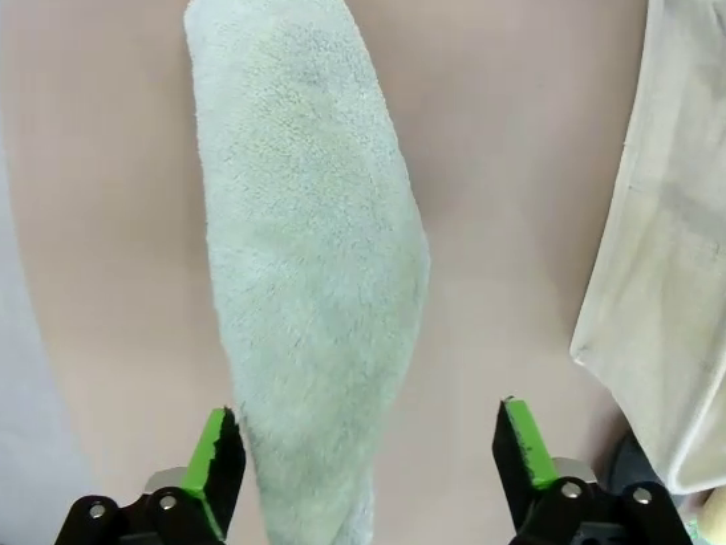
camera to pixel [60, 72] distance pls Approx. 233 mm
need distance pixel [340, 92] to pixel [575, 211] Approx. 176 mm
Figure out whether pixel [218, 354] or pixel [340, 92] is nearer the camera. Pixel [340, 92]
